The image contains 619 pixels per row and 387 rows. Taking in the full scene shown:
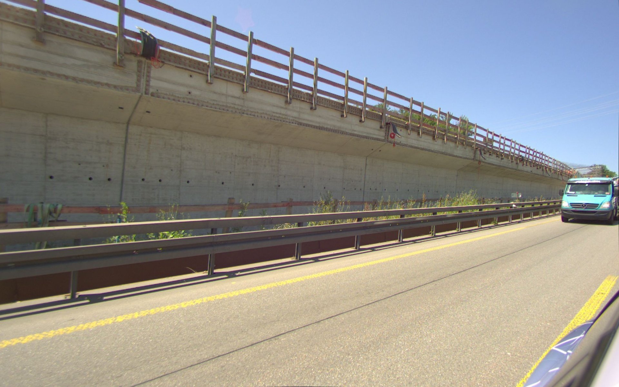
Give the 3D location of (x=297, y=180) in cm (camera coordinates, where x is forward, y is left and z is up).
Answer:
(1215, 31, 35)

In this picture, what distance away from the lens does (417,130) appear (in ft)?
51.8

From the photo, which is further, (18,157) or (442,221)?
(442,221)

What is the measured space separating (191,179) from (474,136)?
17.8 meters

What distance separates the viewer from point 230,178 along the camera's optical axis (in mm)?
10348

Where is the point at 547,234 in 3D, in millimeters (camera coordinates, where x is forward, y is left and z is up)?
(11189, -8480, -1494)

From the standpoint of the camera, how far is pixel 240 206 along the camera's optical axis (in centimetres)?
863

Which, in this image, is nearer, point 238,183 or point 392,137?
point 238,183

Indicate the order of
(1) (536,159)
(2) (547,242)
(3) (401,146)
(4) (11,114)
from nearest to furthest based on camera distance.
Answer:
(4) (11,114) → (2) (547,242) → (3) (401,146) → (1) (536,159)

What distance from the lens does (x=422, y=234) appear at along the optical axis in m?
11.7

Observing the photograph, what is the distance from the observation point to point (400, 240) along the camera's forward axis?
9.60 meters

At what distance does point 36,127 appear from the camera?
7132mm

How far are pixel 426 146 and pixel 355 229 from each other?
34.7 ft

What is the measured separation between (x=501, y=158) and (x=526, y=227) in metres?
12.8

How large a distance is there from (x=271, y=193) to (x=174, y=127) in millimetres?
3896

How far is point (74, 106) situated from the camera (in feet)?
23.9

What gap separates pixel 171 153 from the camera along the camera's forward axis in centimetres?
908

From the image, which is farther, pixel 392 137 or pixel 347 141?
pixel 392 137

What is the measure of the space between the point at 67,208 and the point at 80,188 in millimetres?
1804

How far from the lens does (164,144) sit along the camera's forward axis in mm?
8954

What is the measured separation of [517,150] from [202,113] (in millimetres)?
26610

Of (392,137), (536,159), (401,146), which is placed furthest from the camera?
(536,159)

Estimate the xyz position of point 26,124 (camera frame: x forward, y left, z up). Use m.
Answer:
(7.01, 6.11, 1.37)
